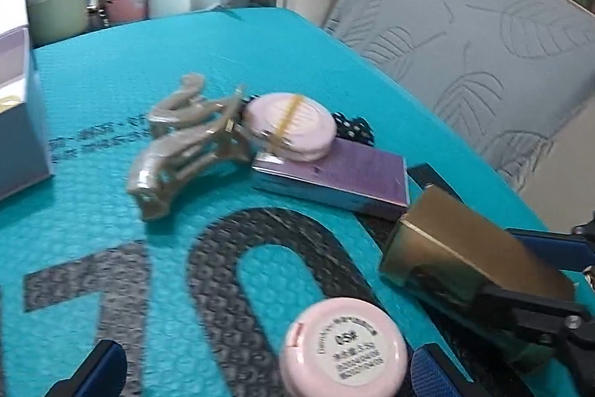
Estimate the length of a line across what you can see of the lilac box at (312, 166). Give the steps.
Actual size: about 9.0 cm
Edge pixels: (258, 154), (408, 189)
Size in pixels = sqrt((408 - 258)^2 + (189 - 154)^2) = 154 px
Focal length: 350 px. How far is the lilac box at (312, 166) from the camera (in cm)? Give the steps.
Distance from the camera = focal length * actual size / size in pixels = 350 * 9.0 / 154 = 20.5 cm
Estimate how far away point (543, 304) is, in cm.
10.2
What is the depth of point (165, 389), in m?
0.127
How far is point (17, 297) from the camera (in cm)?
14.2
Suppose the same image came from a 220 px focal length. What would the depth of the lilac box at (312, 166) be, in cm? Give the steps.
Distance from the camera = focal length * actual size / size in pixels = 220 * 9.0 / 154 = 12.9 cm
